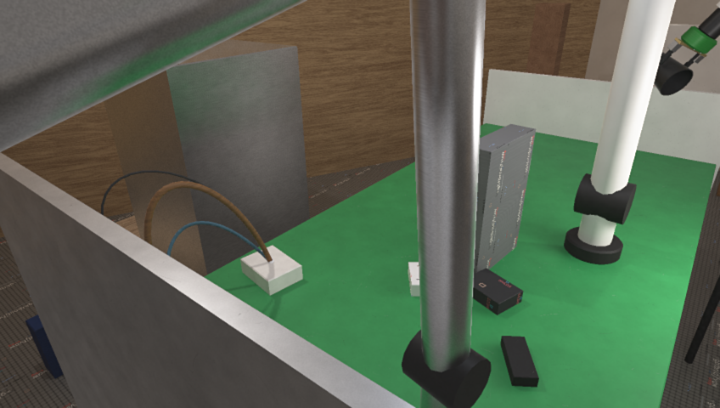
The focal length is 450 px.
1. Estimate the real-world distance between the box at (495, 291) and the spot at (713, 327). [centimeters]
170.6cm.
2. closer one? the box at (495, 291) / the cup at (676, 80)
The box.
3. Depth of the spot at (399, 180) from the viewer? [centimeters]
143.1cm.
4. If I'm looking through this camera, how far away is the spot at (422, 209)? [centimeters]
40.0cm.
